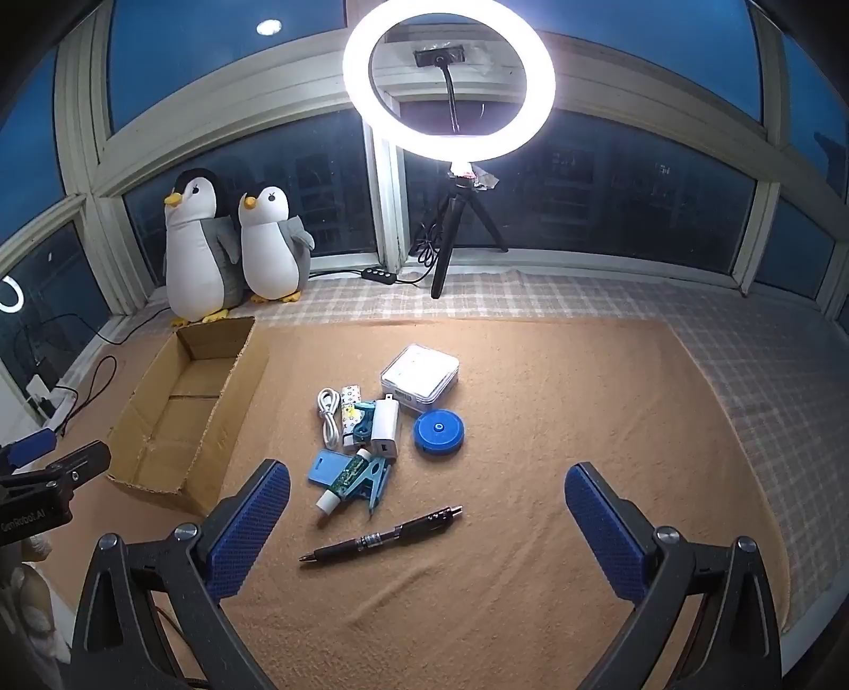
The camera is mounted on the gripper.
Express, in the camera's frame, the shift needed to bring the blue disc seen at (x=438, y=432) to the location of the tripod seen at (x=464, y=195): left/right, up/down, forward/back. 0.046 m right / 0.323 m up / 0.127 m forward.
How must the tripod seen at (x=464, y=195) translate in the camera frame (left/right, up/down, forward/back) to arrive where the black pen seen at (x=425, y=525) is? 0.058 m left / 0.391 m down / 0.192 m back.
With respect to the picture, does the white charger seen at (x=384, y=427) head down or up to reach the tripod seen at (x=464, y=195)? Up.
